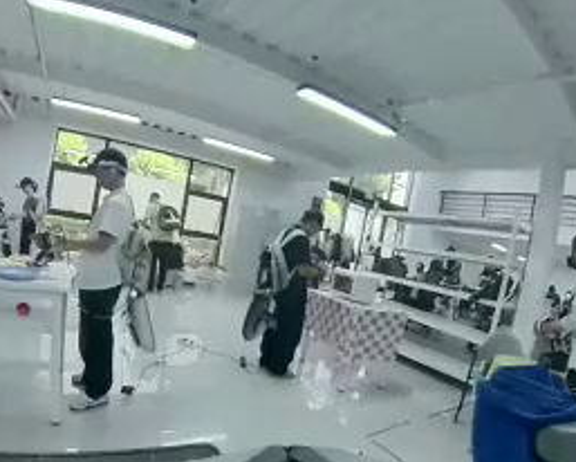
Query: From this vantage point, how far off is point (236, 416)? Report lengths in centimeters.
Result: The camera is 200.4cm from point (236, 416).
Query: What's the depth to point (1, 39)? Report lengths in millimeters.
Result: Point (1, 39) sits about 2907mm away.
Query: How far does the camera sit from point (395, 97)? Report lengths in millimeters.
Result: Maybe 3370mm.
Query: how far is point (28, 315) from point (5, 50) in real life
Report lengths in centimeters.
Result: Best guess: 374.2cm.
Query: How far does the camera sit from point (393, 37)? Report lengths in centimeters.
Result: Roughly 243.6cm.
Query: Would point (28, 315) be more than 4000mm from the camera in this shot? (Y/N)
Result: N.
